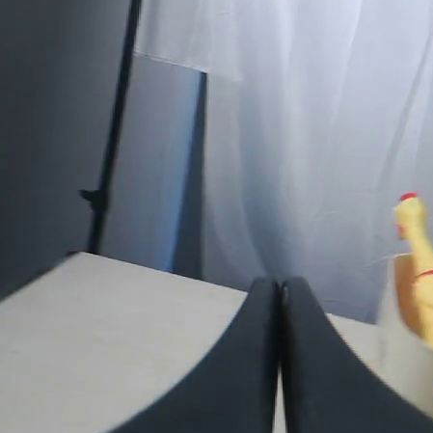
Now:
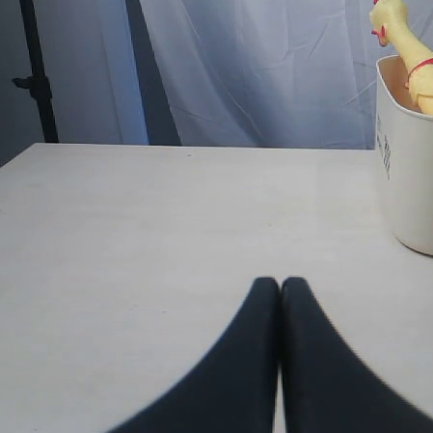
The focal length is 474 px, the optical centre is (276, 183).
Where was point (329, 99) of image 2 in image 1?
[346, 262]
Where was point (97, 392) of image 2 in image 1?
out of view
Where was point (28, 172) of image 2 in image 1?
[73, 281]
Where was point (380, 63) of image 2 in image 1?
[395, 259]
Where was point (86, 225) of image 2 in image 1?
[111, 351]
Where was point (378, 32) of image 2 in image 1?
[399, 226]
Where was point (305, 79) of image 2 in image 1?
[328, 239]
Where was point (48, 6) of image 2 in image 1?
[125, 125]
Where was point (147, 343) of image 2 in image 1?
out of view
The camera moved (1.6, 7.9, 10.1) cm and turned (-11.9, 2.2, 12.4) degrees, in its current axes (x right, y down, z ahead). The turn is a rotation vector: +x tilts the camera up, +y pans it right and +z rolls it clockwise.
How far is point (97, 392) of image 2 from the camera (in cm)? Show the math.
In image 1: out of view, so can't triangulate
Depth ≈ 33.0 cm
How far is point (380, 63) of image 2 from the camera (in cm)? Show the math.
In image 1: (395, 259)
Lens distortion: small
With the camera's turn undone = (395, 259) rotated by (11.9, -2.2, -12.4) degrees = (378, 135)
Disparity in y = 135 - 63 = 72 px
Pixels from centre = 135 - 183 = -48 px
Depth = (focal length × move down - pixels from centre × move ahead) / disparity = (474 × 7.9 - (-48) × 10.1) / 72 = (3744.6 - (-484.8)) / 72 = 4229.4 / 72 = 58.7 cm
